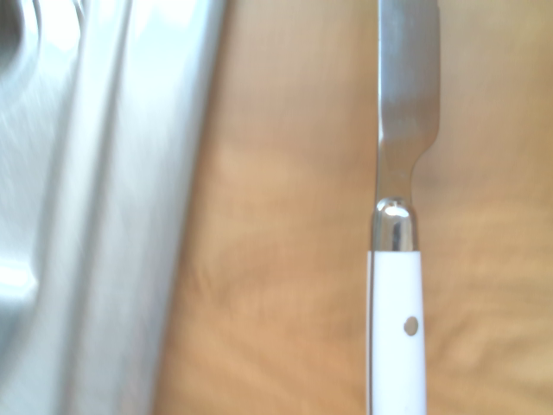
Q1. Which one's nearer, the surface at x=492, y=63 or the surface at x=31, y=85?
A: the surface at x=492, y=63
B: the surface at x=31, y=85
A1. A

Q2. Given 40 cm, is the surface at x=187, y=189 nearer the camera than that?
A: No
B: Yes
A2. B

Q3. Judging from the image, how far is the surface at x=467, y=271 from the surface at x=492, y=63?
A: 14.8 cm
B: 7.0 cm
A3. B

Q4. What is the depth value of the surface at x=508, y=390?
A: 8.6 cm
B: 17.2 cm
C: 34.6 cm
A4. B

